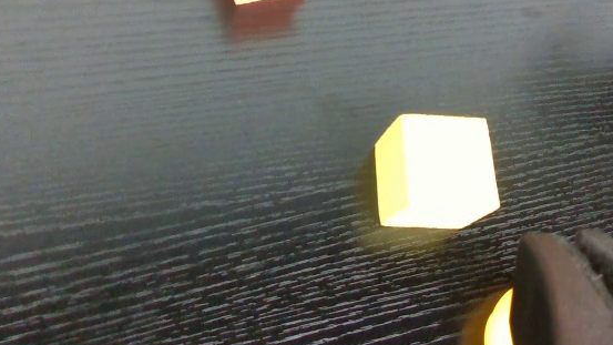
<question>Guess how far the yellow cube located at (436, 176) is from the lens. Roughly is fine.</question>
<answer>26 centimeters</answer>
<question>Does the yellow cube located at (436, 176) surpass 2 centimeters in width? Reply YES or NO.</question>
<answer>YES</answer>
